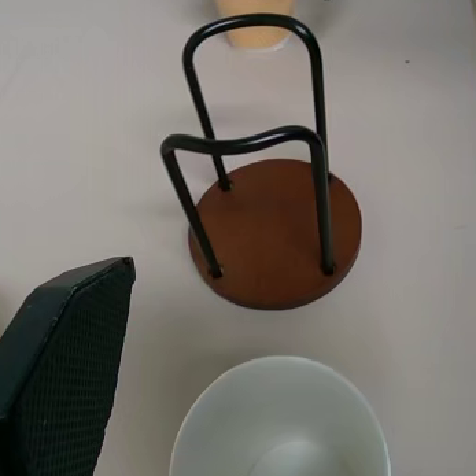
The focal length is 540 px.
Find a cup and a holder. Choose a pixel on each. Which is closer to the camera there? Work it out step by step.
Cup: at (280, 446), depth ≈ 24.6 cm
Holder: at (268, 261), depth ≈ 29.9 cm
Compare the depths: 24.6 < 29.9
Closer to the camera: cup
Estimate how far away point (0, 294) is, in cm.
32.0
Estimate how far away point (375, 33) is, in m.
0.402
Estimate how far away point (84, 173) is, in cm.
36.5
